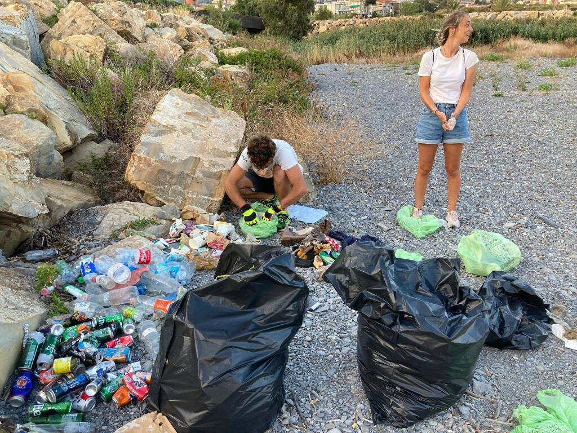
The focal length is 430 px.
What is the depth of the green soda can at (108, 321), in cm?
269.7
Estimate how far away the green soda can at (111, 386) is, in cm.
226.5
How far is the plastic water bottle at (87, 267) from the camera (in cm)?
314.6
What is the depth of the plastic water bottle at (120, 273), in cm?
302.5
